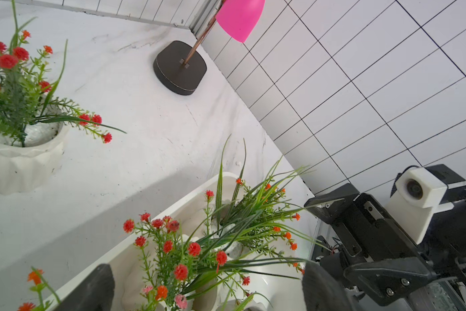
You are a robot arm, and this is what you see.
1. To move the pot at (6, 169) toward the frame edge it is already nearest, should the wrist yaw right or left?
Right
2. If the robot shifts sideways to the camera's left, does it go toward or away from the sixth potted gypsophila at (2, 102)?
Toward
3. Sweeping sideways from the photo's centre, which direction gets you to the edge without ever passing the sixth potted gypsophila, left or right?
Right
